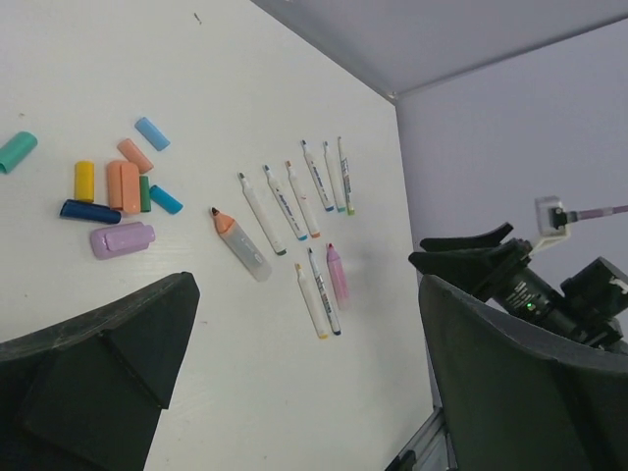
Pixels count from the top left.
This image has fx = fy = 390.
Centring the purple pen cap at 116,240 horizontally in the frame: does it need to travel right or left?
Right.
If we moved the orange cap at 128,146 instead of the camera, which way sideways would it need to go to be horizontally centred in the photo?
Right.
Ignoring horizontal offset, is the yellow cap at 83,169 down or up from the purple pen cap at 116,240 in the frame?
Up.
Hey, the place where the yellow cap at 83,169 is: how would the orange cap at 128,146 have to move to get there, in the camera's left/right, up/down and forward/back? (Unit: centimetres)
Left: 1.7cm / down: 2.5cm / back: 3.3cm.
